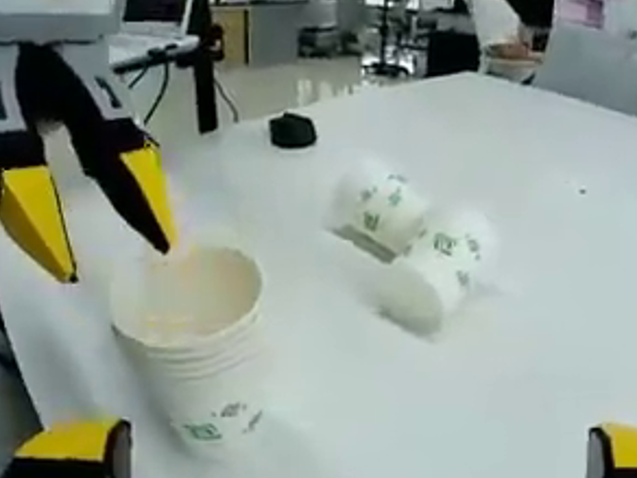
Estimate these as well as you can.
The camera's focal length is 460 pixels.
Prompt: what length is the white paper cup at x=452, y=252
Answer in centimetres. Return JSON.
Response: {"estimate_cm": 9.8}

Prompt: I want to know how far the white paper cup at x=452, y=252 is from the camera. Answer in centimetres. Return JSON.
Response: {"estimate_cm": 30.9}

